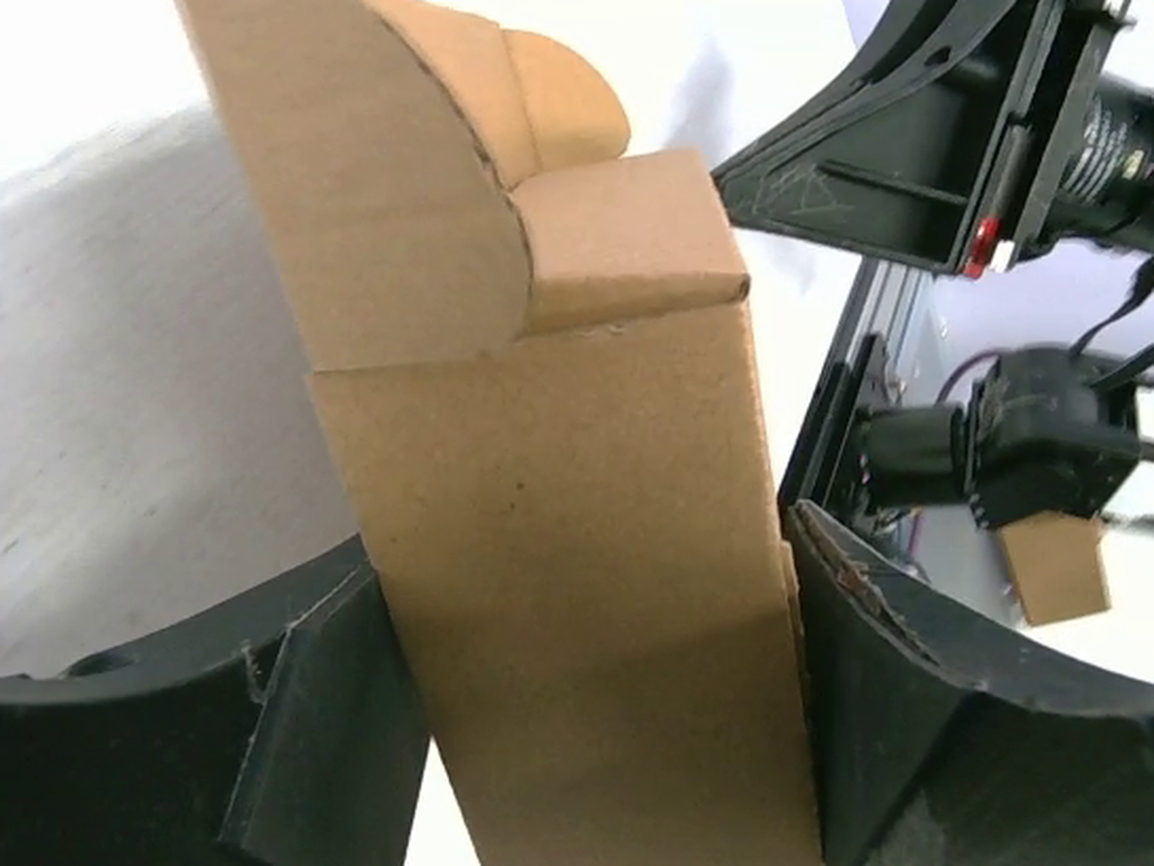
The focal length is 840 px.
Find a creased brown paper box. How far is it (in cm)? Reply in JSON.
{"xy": [517, 297], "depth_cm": 9.1}
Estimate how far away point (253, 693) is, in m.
0.075
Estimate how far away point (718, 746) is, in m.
0.113
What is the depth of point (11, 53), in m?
0.147
